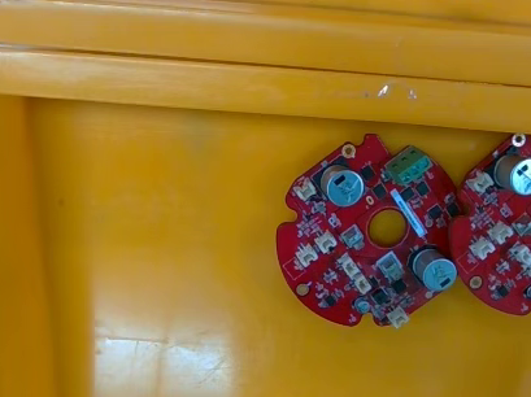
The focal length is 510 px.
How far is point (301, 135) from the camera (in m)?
0.236
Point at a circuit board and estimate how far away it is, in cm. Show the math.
Pixel: (333, 262)
Edge pixels: (362, 314), (373, 135)
Size in pixels = √((373 - 362)² + (314 - 135)²) = 179 px
Actual size ≈ 8.7 cm
Distance from the camera = focal length × actual size / size in pixels = 510 × 8.7 / 179 = 24.8 cm
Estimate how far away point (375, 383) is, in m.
0.286
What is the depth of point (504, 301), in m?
0.248
